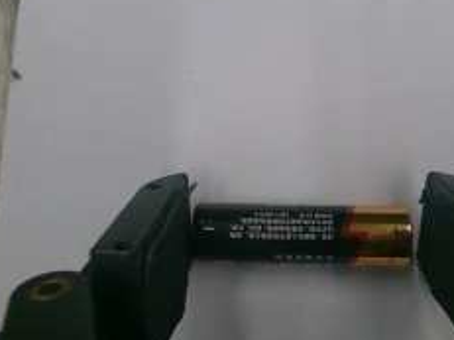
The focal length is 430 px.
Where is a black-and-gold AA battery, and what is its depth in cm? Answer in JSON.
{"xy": [356, 236], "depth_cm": 9.5}
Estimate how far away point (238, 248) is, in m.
0.095
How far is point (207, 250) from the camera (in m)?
0.096
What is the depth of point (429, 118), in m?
0.114
